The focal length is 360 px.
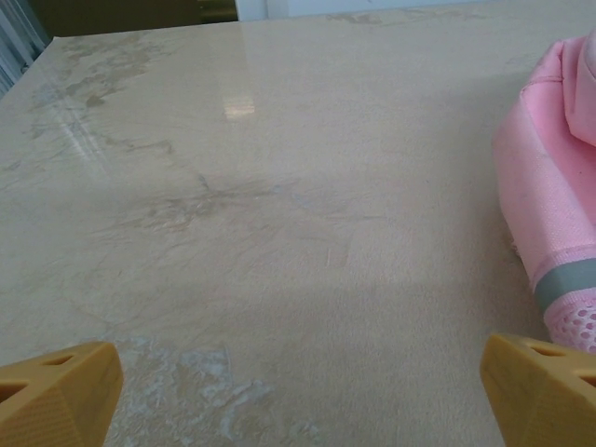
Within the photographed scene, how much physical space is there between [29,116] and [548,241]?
36.1 cm

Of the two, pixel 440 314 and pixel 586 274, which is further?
pixel 440 314

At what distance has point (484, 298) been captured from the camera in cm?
16.8

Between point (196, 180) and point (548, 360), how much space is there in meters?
0.203

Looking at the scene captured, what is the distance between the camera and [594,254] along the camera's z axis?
115 millimetres

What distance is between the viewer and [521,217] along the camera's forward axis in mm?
140

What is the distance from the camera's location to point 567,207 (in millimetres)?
127

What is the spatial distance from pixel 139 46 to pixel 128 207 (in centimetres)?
22.4

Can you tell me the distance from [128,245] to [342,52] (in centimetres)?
24.2

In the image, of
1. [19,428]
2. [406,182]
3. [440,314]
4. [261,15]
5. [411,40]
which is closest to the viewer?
[19,428]

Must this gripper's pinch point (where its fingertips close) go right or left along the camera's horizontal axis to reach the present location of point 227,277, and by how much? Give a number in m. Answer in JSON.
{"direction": "left", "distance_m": 0.035}

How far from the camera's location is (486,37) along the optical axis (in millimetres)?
318

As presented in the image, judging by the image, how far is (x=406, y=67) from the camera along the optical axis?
0.972 feet

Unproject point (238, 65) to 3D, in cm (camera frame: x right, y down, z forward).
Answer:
(-4.9, -13.7, 32.0)

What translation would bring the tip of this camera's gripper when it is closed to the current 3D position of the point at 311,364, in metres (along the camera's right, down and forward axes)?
(0.007, 0.027, 0.062)

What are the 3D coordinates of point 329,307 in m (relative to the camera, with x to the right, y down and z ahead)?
(0.016, 0.041, 0.171)

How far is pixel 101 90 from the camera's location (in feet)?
1.020

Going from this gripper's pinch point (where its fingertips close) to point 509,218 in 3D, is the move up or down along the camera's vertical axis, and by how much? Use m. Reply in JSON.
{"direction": "up", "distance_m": 0.035}

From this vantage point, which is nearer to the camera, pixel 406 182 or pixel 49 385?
pixel 49 385

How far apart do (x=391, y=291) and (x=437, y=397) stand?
48 millimetres

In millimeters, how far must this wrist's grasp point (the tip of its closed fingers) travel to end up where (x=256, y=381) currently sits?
70

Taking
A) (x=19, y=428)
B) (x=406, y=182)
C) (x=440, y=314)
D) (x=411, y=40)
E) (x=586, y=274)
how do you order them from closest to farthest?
(x=19, y=428) → (x=586, y=274) → (x=440, y=314) → (x=406, y=182) → (x=411, y=40)

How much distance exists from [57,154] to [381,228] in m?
0.234

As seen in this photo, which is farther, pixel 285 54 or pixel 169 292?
pixel 285 54

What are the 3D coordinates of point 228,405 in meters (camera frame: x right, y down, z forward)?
(-0.027, 0.075, 0.147)

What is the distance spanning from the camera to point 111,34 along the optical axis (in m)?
0.382

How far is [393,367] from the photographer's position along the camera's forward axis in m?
0.152
